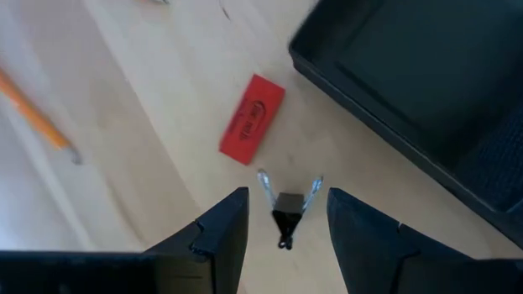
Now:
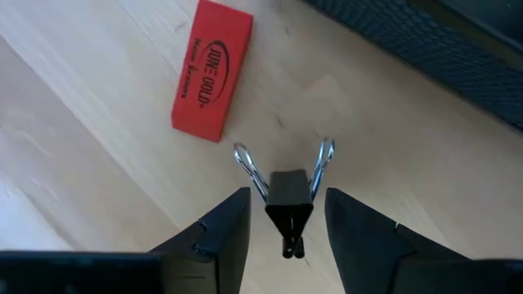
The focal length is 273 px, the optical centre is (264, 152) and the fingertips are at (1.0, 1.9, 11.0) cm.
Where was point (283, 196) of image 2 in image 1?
[284, 206]
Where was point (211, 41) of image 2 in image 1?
[255, 100]
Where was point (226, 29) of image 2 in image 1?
[266, 94]
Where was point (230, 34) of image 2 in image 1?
[268, 98]
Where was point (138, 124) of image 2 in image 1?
[195, 144]
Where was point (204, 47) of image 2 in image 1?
[250, 103]
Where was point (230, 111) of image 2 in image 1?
[259, 146]
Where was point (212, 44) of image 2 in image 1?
[256, 102]
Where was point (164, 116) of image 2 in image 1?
[214, 142]
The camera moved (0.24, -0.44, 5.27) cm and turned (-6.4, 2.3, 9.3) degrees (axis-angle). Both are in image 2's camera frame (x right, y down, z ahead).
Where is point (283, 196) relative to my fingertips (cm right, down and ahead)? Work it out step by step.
In image 1: (284, 206)
Lens distortion: small
Corrected for the turn = (284, 206) rotated by (6.4, -2.3, -9.3) degrees = (279, 172)
Disparity in y = 172 − 196 = -24 px
Pixels from centre = 172 − 152 = 20 px
Depth = (focal length × move down − pixels from centre × move ahead) / disparity = (273 × (-0.44) − 20 × 5.27) / (-24) = (-120.12 − 105.4) / (-24) = -225.52 / (-24) = 9.4 cm
Right of the camera = (x − centre x) × depth / focal length = (283 − 264) × 9.4 / 273 = 0.7 cm
Down from the camera = (y − centre y) × depth / focal length = (196 − 152) × 9.4 / 273 = 1.5 cm
From the fingertips = (right, down, depth) − fingertips = (0.7, 1.5, 9.4) − (1.0, 1.9, 11.0) = (-0.3, -0.4, -1.6) cm
If I closed now, would that point be between the fingertips? yes
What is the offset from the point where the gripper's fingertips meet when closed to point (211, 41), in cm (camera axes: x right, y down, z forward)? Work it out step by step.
In image 1: (255, 100)
Lens distortion: small
Corrected for the turn = (255, 100) rotated by (6.4, -2.3, -9.3) degrees = (233, 71)
Disparity in y = 71 − 41 = 30 px
Pixels from centre = 71 − 152 = -81 px
Depth = (focal length × move down − pixels from centre × move ahead) / disparity = (273 × (-0.44) − (-81) × 5.27) / 30 = (-120.12 − (-426.87)) / 30 = 306.75 / 30 = 10.2 cm
Right of the camera = (x − centre x) × depth / focal length = (211 − 264) × 10.2 / 273 = -2.0 cm
Down from the camera = (y − centre y) × depth / focal length = (41 − 152) × 10.2 / 273 = -4.1 cm
From the fingertips = (right, down, depth) − fingertips = (-2.0, -4.1, 10.2) − (1.0, 1.9, 11.0) = (-3.0, -6.0, -0.8) cm
If I closed now, would that point be between the fingertips? no
